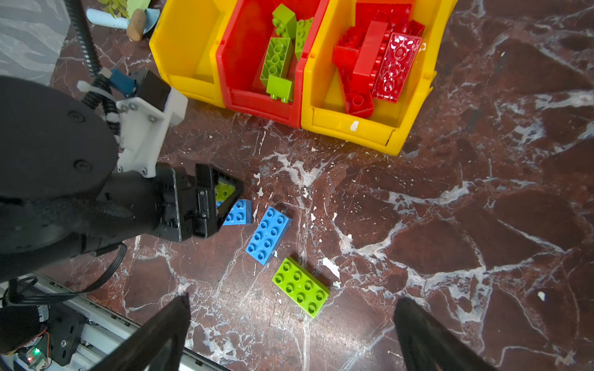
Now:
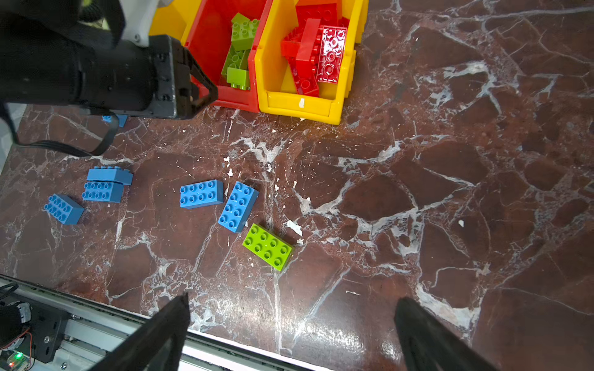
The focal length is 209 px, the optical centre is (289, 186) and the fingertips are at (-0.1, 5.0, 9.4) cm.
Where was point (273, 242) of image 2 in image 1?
[307, 285]
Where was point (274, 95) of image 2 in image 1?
[321, 113]
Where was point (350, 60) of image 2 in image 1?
[429, 84]
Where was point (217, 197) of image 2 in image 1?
[245, 219]
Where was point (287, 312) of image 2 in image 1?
[318, 362]
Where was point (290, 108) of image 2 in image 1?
[338, 130]
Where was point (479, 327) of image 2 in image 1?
out of view
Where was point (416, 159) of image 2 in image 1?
[488, 207]
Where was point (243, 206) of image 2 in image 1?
[275, 236]
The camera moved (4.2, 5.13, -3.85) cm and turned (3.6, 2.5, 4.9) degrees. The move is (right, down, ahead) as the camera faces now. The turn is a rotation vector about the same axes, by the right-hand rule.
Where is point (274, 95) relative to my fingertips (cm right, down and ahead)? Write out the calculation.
In image 1: (321, 113)
Lens distortion: small
Without the rotation = (321, 113) rotated by (-3.6, -2.5, -4.9) degrees = (306, 126)
Shift in x = 306 - 274 = 32 px
Pixels from centre = 306 - 289 = 17 px
Depth = (focal length × move right - pixels from centre × move ahead) / shift = (209 × 4.2 - 17 × (-3.85)) / 32 = (877.8 - (-65.45)) / 32 = 943.25 / 32 = 29.5 cm
Right of the camera ≈ -2.1 cm
Down from the camera ≈ -12.0 cm
Offset = (right, down, depth) - fingertips = (-2.1, -12.0, 29.5) - (-0.1, 5.0, 9.4) = (-2.0, -17.0, 20.1) cm
Between the fingers? no
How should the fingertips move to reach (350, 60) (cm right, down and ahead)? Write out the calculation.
In image 1: (429, 84)
Lens distortion: small
Without the rotation = (429, 84) rotated by (-3.6, -2.5, -4.9) degrees = (404, 92)
Shift in x = 404 - 350 = 54 px
Pixels from centre = 404 - 289 = 115 px
Depth = (focal length × move right - pixels from centre × move ahead) / shift = (209 × 4.2 - 115 × (-3.85)) / 54 = (877.8 - (-442.75)) / 54 = 1320.55 / 54 = 24.5 cm
Right of the camera ≈ 7.2 cm
Down from the camera ≈ -14.0 cm
Offset = (right, down, depth) - fingertips = (7.2, -14.0, 24.5) - (-0.1, 5.0, 9.4) = (7.3, -19.0, 15.1) cm
Between the fingers? no
